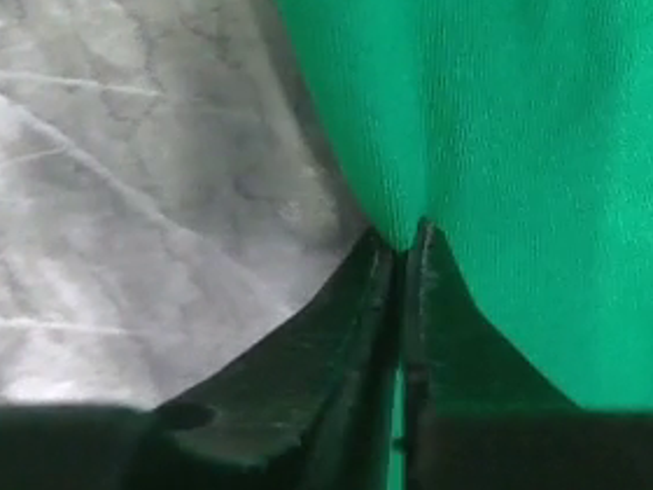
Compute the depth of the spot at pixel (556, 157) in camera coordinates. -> It's roughly 147 millimetres from the lens.
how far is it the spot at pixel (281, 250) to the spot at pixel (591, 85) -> 55 millimetres or so.
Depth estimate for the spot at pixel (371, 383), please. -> Depth: 87 millimetres.
